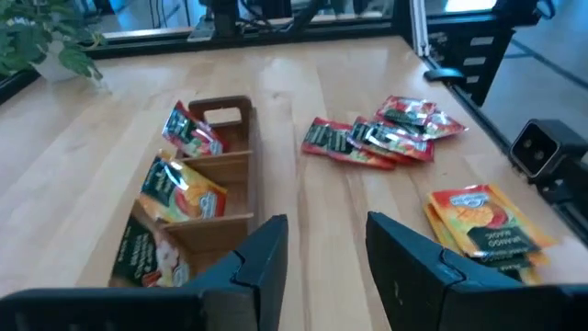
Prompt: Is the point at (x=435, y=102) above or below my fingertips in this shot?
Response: The point at (x=435, y=102) appears above the fingertips in the shot.

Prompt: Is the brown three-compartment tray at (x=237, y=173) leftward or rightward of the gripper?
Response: Relative to my fingers, the brown three-compartment tray at (x=237, y=173) is on my left.

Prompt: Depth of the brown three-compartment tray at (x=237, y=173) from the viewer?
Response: The z-distance from the camera to the brown three-compartment tray at (x=237, y=173) is 29.1 centimetres.

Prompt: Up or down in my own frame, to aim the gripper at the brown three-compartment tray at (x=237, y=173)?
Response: For pointing at the brown three-compartment tray at (x=237, y=173), the required vertical shift in the gripper's own frame is down.

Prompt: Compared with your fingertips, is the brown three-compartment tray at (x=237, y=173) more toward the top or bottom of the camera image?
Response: The brown three-compartment tray at (x=237, y=173) is closer to the top edge than the fingertips.

